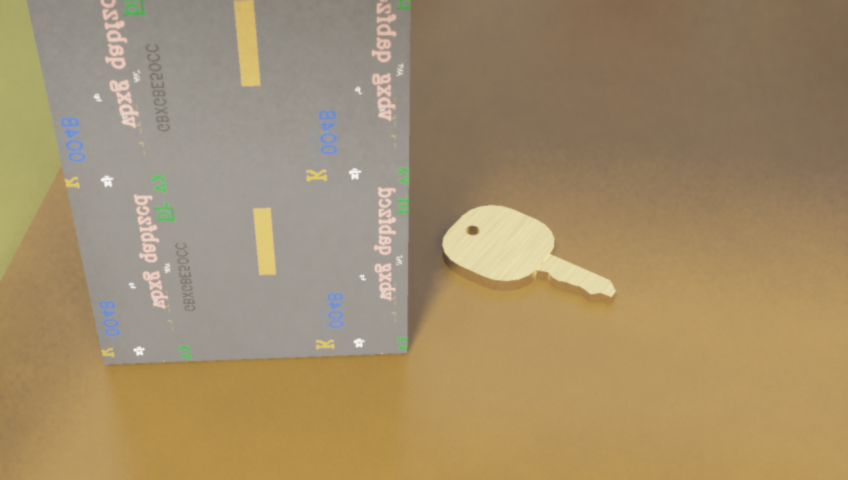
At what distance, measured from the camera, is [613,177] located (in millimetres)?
380

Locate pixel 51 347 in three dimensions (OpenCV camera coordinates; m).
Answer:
(-0.092, 0.026, 0.328)

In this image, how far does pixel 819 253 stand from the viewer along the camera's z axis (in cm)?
35.7

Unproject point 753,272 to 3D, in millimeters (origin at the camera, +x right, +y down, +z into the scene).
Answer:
(87, 9, 352)

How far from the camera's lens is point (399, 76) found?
272 mm

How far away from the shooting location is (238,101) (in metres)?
0.273

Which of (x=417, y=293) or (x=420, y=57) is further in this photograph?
(x=420, y=57)

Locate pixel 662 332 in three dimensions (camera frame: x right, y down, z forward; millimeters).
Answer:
(60, 23, 335)

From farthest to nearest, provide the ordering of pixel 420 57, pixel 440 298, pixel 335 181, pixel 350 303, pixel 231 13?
pixel 420 57 > pixel 440 298 > pixel 350 303 > pixel 335 181 > pixel 231 13

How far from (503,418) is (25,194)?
6.43 inches

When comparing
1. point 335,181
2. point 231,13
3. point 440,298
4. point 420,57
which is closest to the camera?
point 231,13

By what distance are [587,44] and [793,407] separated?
158 mm

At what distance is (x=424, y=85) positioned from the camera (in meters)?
0.412

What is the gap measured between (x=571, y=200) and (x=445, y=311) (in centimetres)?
5.7

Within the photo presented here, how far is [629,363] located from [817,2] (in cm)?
18.7

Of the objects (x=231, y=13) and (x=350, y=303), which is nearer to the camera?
(x=231, y=13)

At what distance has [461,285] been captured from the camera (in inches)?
13.63

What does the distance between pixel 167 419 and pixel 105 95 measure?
82 mm

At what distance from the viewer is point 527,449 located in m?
0.306

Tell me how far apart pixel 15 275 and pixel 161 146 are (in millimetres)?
89

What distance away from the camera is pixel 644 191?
1.233 ft

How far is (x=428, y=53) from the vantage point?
16.75 inches
